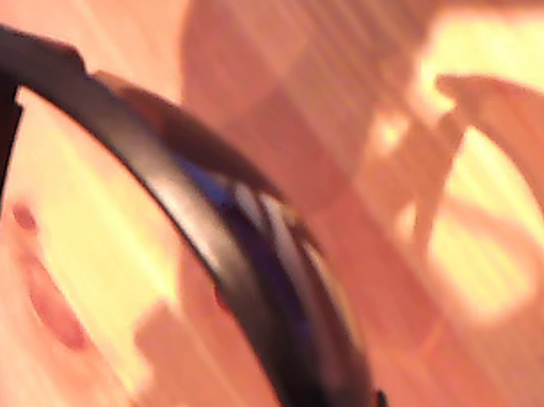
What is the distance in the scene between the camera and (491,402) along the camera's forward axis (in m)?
0.214

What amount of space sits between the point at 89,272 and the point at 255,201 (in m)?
0.213

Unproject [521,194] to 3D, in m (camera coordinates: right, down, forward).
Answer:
(0.062, -0.002, 0.197)

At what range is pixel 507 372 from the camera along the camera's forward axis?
8.24 inches

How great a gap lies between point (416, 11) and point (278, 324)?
133 millimetres

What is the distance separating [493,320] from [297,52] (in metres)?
0.091

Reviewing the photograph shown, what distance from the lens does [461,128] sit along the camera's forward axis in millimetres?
203

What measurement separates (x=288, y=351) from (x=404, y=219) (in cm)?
13.2

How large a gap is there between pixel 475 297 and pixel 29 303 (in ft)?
0.654

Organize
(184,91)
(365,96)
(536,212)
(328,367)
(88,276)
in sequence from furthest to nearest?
(88,276)
(184,91)
(365,96)
(536,212)
(328,367)

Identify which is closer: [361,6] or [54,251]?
[361,6]

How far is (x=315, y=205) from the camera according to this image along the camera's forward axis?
0.236 m

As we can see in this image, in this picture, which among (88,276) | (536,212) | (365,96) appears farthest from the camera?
(88,276)

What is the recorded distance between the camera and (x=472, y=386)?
217 mm

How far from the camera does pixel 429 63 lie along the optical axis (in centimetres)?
20.5

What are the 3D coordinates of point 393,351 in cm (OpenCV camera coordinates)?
(3.6, 4.3, 23.0)

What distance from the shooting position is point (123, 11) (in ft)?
0.869

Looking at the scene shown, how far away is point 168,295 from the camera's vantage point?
0.930 ft

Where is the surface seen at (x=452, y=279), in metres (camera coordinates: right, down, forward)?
(0.049, 0.020, 0.213)

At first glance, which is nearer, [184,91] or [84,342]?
[184,91]

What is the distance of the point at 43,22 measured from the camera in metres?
0.289

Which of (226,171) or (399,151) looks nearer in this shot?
(226,171)

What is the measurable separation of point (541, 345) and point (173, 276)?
0.427 feet
